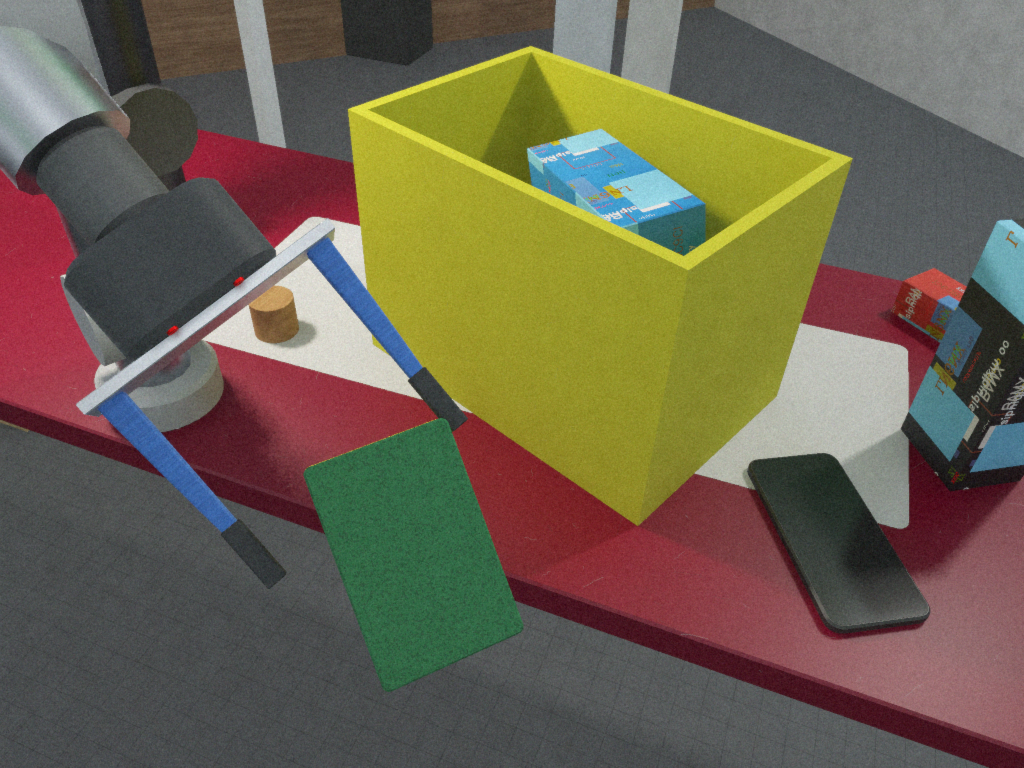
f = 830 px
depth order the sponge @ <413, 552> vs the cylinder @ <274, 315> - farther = cylinder
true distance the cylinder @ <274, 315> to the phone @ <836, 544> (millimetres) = 494
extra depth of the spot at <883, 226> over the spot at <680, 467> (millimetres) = 1913
